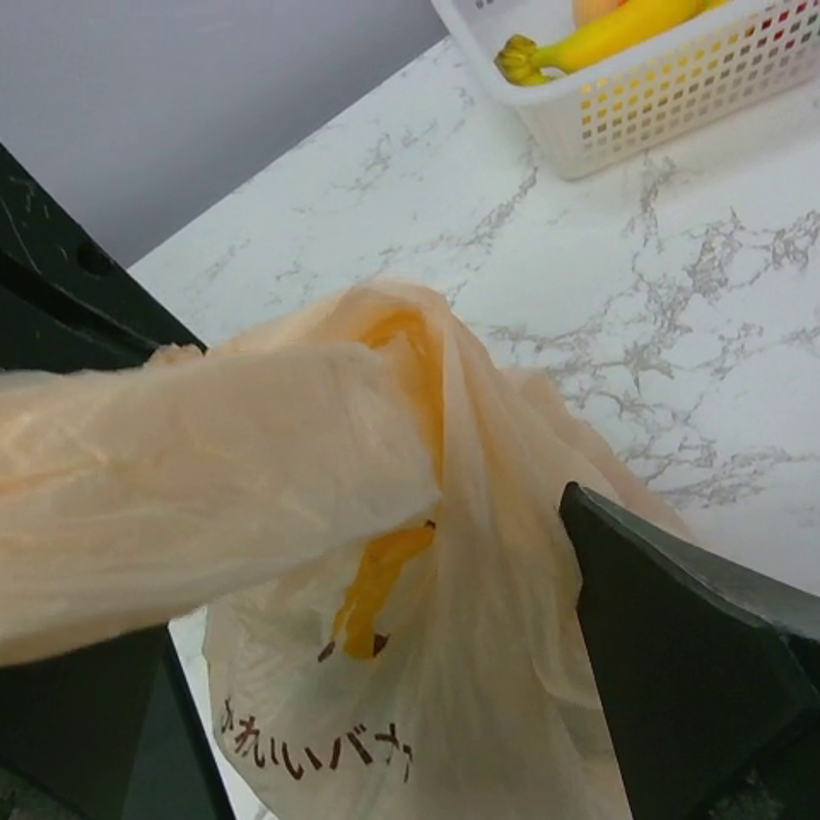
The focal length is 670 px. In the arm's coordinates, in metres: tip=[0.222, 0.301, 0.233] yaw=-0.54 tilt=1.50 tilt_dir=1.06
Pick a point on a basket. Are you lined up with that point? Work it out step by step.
Basket: at (742, 52)
Where the gripper would land if it went straight down: (537, 711)
Gap right in the image ≈ 0.197 m
Gap up in the image ≈ 0.363 m
Image right, in the arm's axes = (cos(yaw), sin(yaw)) = (cos(-0.54), sin(-0.54)) = (0.858, -0.514)
Image up, in the arm's axes = (-sin(yaw), cos(yaw)) = (0.514, 0.858)
Move = gap right * image right + gap up * image up = 0.197 * (0.858, -0.514) + 0.363 * (0.514, 0.858) = (0.356, 0.210) m
New position = tip + move = (0.222, 0.301) + (0.356, 0.210) = (0.578, 0.511) m
Length of the move = sqrt(0.356^2 + 0.210^2) = 0.413 m
Lined up (within 0.02 m)? 0.413 >= 0.02, so no
